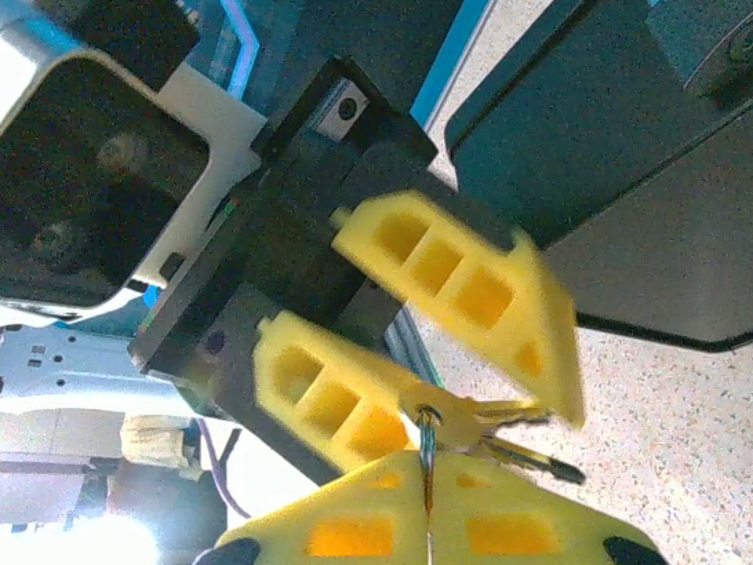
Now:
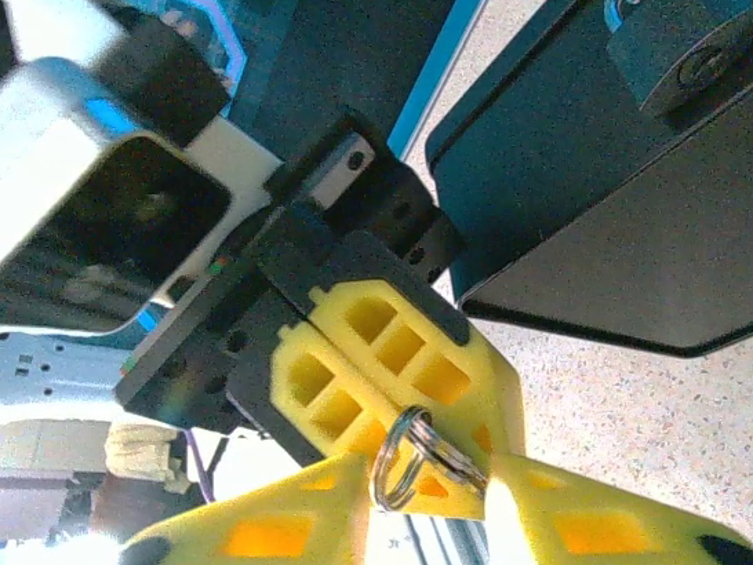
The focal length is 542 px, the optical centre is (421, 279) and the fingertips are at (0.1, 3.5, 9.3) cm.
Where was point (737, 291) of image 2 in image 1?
out of view
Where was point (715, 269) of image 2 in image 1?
[750, 261]
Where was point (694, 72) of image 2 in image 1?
[746, 45]
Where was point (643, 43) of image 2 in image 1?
[688, 15]
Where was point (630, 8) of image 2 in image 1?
out of view
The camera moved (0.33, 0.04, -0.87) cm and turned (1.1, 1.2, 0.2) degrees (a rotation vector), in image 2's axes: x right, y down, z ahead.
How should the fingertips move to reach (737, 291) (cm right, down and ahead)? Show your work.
Same point in image 1: out of view, so can't triangulate
Estimated depth ≈ 22.2 cm
Right of the camera ≈ 13.1 cm
Down from the camera ≈ 0.5 cm
From the fingertips = (right, down, depth) - fingertips = (13.1, 0.5, 22.2) - (0.1, 3.5, 9.3) = (13.0, -3.0, 12.9) cm
Between the fingers? no
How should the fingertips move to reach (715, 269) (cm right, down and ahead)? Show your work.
Same point in image 1: (750, 261)
Lens distortion: small, but the point shifts too little to triangulate reliably
Estimated depth ≈ 20.1 cm
Right of the camera = (x - centre x) · depth / focal length = (715 - 421) · 20.1 / 542 = 10.9 cm
Down from the camera = (y - centre y) · depth / focal length = (269 - 279) · 20.1 / 542 = -0.4 cm
From the fingertips = (right, down, depth) - fingertips = (10.9, -0.4, 20.1) - (0.1, 3.5, 9.3) = (10.8, -3.9, 10.8) cm
Between the fingers? no
